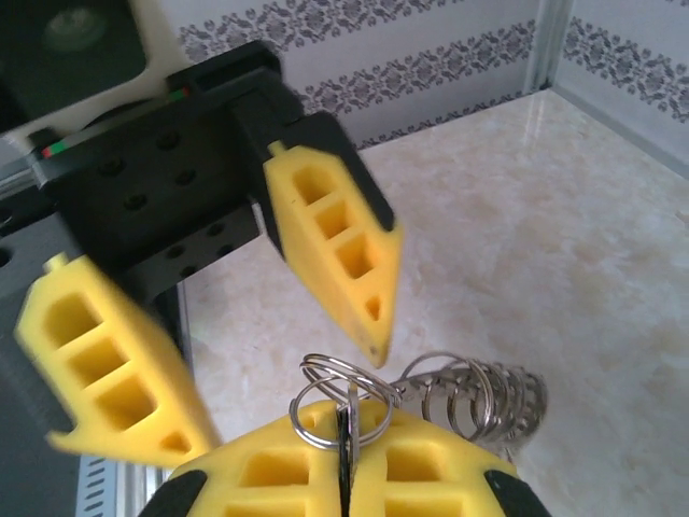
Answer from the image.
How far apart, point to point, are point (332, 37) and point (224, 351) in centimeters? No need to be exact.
50

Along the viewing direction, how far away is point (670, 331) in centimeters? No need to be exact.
45

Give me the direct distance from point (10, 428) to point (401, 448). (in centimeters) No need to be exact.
59

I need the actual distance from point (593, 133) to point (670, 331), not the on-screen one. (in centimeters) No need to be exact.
37

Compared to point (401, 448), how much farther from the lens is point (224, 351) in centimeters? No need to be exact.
44

